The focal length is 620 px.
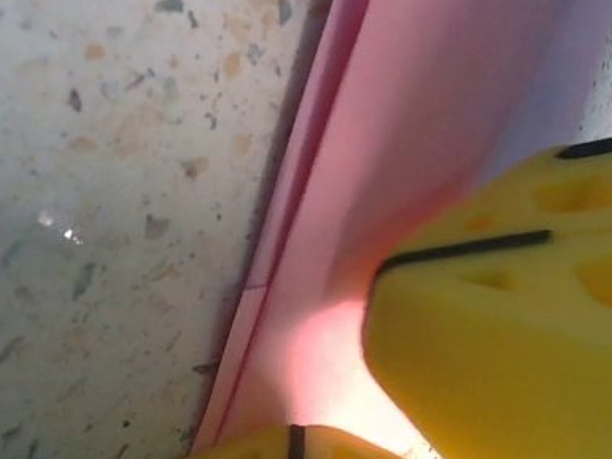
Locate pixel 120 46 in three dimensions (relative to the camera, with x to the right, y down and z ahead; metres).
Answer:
(-0.016, -0.016, 0.054)

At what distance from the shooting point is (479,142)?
0.363 ft

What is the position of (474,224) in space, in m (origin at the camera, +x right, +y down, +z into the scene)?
(0.022, -0.001, 0.083)

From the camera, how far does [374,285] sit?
0.08m

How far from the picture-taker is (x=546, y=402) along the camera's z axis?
64mm

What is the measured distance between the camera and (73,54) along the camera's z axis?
5.1 centimetres

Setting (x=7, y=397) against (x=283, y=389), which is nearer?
(x=7, y=397)

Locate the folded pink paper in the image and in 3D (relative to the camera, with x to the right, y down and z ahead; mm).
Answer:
(445, 91), at (22, -21, 96)

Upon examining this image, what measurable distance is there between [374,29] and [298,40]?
13 millimetres

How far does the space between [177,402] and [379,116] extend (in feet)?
0.15

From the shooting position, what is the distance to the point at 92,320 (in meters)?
0.06

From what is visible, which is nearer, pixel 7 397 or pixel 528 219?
pixel 7 397

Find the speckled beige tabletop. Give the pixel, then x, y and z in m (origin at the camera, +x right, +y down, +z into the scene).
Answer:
[16,169], at (-0.024, -0.005, 0.051)

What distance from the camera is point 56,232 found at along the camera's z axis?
2.17 inches

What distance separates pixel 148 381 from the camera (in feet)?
0.23

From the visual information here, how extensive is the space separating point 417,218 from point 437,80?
23 mm

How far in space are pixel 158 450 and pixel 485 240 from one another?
0.157 ft

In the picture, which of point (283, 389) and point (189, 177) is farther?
point (283, 389)

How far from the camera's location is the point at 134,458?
72 millimetres
